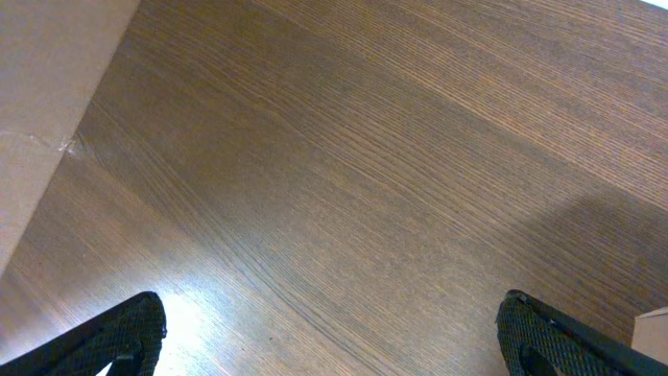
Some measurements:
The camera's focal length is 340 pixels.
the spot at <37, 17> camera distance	375 mm
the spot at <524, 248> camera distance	306 mm
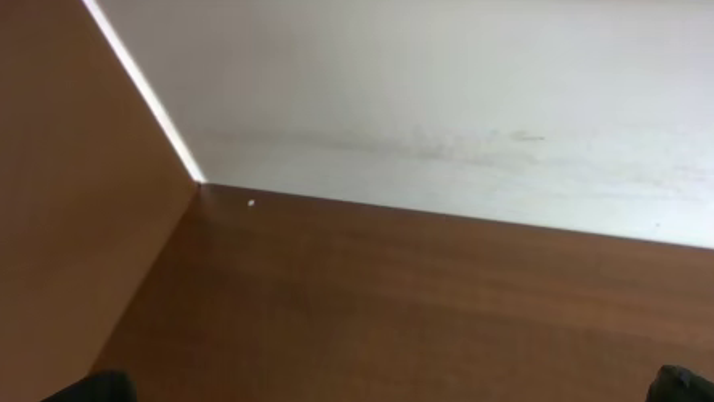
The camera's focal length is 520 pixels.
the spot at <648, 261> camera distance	679 mm
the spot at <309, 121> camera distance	731 mm
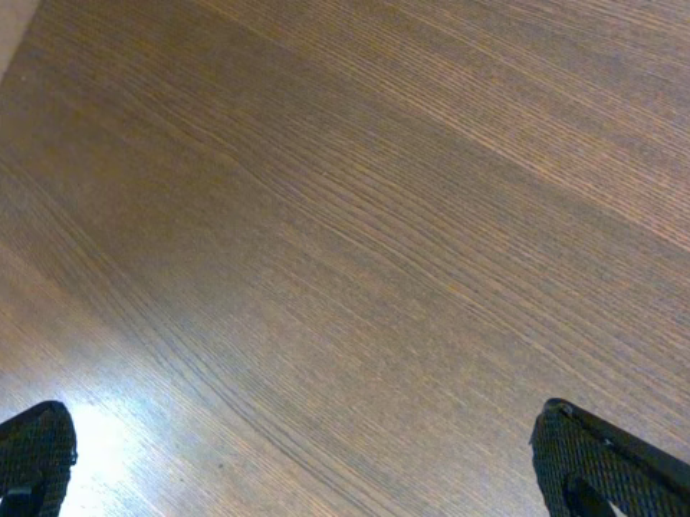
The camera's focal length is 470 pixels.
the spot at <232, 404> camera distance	362 mm
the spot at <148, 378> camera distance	379 mm
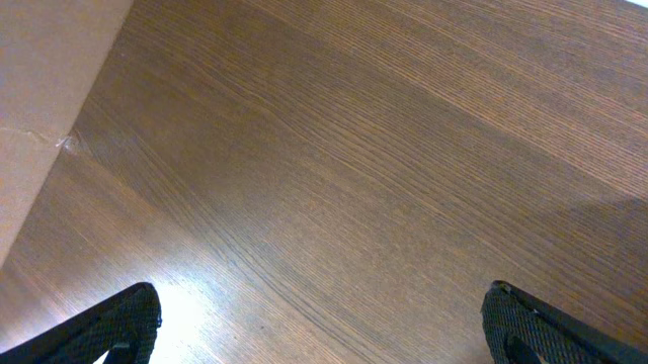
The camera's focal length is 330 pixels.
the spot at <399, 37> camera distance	347 mm
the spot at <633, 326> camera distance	277 mm
